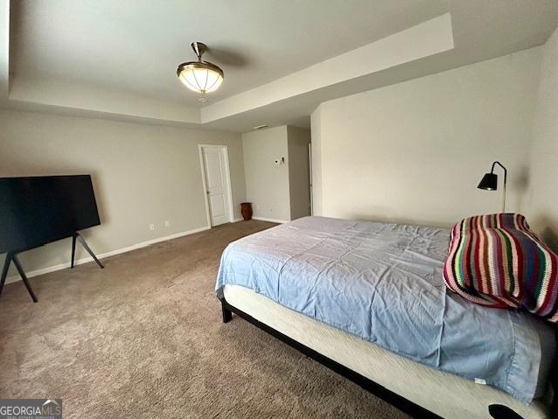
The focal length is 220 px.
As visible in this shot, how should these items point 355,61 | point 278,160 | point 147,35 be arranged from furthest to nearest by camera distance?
point 278,160, point 355,61, point 147,35

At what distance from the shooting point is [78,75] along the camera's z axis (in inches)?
106

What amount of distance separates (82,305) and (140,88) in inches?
117

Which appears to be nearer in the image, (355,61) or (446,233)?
(446,233)

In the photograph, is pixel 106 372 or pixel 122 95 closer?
pixel 106 372

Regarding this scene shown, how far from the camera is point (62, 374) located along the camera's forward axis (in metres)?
1.57

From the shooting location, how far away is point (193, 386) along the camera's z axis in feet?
4.73

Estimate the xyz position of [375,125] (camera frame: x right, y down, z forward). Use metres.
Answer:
(1.33, -1.15, 2.97)

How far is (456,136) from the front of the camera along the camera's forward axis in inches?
96.4

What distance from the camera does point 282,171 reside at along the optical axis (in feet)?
17.2

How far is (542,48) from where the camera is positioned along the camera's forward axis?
195cm

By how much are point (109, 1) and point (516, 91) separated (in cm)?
361

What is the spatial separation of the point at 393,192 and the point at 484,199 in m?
0.93

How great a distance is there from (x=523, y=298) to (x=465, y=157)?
2.13m

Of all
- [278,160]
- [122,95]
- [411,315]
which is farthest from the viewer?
[278,160]

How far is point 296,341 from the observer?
1533 millimetres

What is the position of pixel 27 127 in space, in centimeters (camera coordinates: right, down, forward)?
(-355, -116, 306)

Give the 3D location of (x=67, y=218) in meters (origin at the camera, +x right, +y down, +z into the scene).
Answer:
(-3.05, 0.12, 3.13)

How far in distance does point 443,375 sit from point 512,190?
2.31 metres

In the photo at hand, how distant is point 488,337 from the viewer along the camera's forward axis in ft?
2.90

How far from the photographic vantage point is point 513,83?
6.93 feet

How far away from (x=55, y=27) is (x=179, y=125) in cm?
260

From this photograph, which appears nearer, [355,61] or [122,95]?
[355,61]
